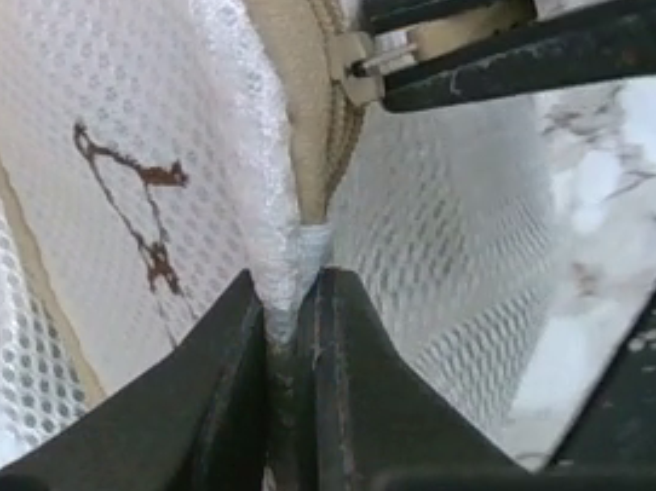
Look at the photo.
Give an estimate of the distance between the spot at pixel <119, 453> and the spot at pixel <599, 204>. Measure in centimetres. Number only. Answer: 26.9
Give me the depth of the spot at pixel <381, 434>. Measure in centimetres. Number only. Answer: 8.7
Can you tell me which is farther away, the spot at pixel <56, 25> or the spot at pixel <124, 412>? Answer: spot at pixel <56, 25>
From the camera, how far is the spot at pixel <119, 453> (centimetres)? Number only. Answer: 8.3
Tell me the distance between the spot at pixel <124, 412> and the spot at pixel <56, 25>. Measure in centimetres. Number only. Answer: 7.2
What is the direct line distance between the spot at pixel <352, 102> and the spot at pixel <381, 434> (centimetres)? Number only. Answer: 5.5
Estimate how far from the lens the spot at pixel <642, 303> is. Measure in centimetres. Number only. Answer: 33.5
